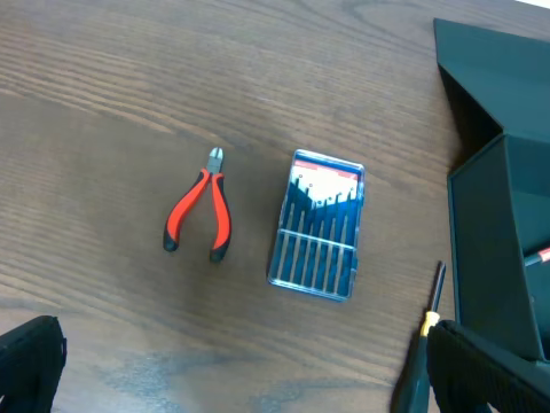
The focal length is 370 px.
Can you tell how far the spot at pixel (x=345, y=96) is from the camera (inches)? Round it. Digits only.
16
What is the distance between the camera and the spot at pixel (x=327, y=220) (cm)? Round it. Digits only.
34
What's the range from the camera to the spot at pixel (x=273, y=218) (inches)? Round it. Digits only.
13
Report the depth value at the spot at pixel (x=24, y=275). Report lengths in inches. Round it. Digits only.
11
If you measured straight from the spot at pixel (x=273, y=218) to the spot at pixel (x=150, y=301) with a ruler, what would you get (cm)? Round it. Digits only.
13
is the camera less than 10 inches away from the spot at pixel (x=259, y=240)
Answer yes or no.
no
